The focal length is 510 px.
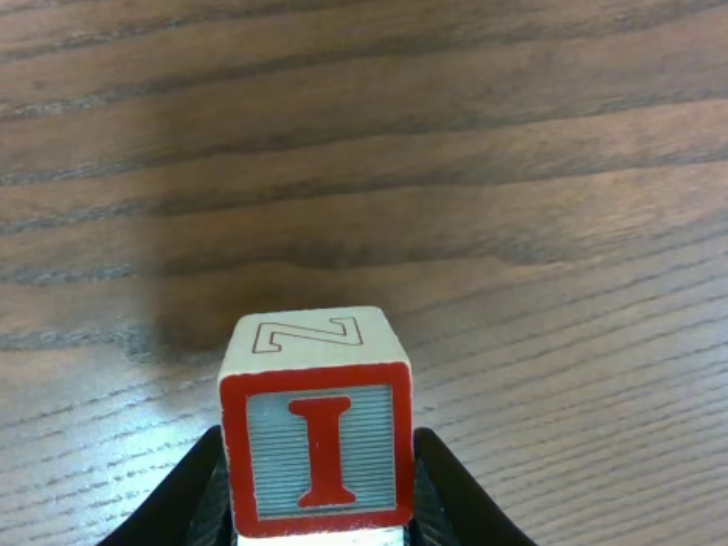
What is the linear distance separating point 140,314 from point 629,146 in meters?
0.124

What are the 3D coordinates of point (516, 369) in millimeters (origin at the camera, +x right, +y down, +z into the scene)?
(38, 25, 132)

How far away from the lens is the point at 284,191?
0.114m

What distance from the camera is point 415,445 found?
0.278 feet

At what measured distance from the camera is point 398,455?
8.3 cm

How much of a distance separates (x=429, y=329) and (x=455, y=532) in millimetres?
66

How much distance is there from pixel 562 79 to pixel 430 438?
90 mm

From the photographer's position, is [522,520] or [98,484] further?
[522,520]

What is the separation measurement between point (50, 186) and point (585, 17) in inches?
5.07

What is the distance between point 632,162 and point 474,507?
10.1 centimetres

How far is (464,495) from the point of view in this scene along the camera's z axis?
0.068 meters

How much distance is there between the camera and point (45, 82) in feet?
0.333

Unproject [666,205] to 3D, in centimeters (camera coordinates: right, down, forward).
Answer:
(7.6, -1.7, 13.4)

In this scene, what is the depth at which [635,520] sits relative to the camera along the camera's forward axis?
0.145 m

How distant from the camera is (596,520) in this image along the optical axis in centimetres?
14.2

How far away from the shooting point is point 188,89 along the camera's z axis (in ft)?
0.353

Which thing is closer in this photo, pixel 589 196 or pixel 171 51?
pixel 171 51

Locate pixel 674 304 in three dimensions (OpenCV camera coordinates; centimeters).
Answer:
(8.0, 0.8, 13.8)

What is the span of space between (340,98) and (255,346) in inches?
2.37

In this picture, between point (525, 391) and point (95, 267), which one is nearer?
point (95, 267)

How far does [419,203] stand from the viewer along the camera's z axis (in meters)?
0.121
